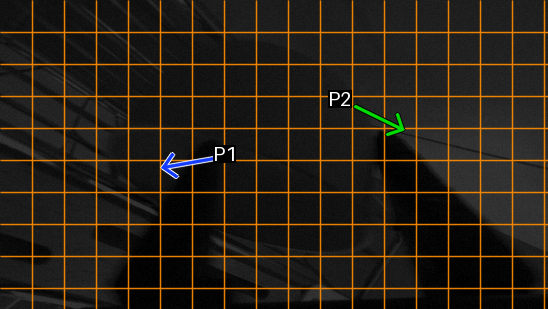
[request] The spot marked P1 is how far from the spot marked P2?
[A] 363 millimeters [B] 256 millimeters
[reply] [B]
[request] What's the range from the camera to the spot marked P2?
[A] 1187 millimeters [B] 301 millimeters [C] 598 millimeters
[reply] [B]
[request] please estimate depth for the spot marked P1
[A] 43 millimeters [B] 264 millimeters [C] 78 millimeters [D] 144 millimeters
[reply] [D]
